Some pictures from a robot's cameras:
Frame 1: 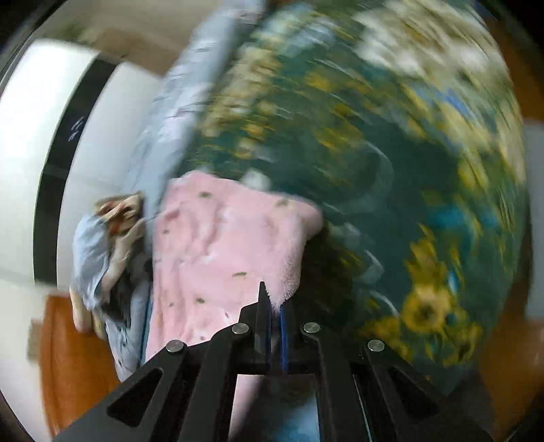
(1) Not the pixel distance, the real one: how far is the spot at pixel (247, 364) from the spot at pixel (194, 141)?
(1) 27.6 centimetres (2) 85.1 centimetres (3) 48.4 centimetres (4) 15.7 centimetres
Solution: (3) 48.4 centimetres
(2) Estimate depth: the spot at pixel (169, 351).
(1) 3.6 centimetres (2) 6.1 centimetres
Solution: (2) 6.1 centimetres
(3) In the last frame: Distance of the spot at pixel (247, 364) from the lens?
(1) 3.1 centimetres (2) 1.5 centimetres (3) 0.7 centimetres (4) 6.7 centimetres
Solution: (4) 6.7 centimetres
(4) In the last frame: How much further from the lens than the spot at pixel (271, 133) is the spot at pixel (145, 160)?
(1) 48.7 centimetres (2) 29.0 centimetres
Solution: (1) 48.7 centimetres
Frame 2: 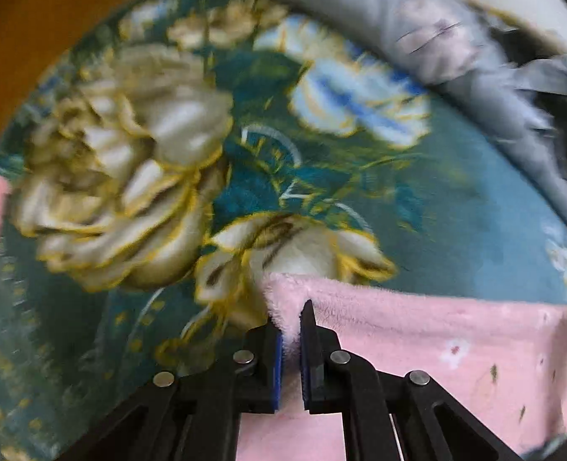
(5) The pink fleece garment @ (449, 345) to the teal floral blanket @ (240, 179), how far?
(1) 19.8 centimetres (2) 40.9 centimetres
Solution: (1) 19.8 centimetres
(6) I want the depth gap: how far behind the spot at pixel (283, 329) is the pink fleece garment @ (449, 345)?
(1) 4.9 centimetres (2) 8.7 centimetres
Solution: (1) 4.9 centimetres
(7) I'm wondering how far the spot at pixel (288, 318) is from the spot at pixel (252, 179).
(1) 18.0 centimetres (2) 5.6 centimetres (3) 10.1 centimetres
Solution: (3) 10.1 centimetres
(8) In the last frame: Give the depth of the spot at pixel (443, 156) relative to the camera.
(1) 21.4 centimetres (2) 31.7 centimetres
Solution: (1) 21.4 centimetres
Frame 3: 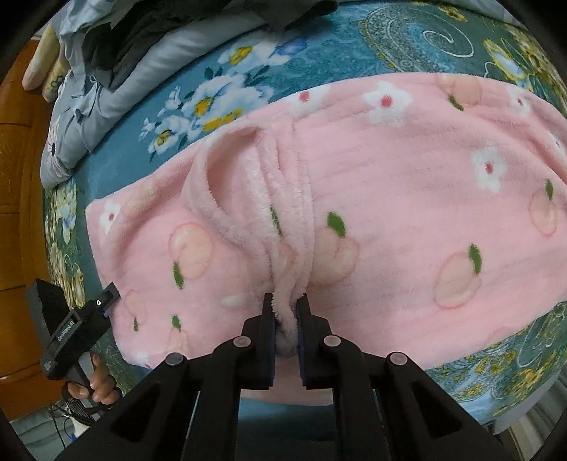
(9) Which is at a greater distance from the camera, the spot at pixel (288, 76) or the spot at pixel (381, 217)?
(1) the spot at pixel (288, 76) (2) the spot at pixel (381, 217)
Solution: (1) the spot at pixel (288, 76)
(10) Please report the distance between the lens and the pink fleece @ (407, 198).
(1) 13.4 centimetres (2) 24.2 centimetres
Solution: (1) 13.4 centimetres
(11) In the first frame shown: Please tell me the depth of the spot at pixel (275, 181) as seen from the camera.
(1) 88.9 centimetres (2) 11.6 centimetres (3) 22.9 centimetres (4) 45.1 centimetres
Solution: (3) 22.9 centimetres
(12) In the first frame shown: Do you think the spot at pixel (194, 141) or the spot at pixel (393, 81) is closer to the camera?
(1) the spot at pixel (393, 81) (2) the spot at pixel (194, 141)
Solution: (1) the spot at pixel (393, 81)
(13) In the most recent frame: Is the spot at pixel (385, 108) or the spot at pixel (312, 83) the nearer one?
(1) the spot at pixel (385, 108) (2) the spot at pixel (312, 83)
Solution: (1) the spot at pixel (385, 108)
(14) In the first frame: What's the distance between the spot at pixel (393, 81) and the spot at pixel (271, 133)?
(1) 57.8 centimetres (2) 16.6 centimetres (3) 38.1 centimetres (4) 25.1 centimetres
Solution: (2) 16.6 centimetres
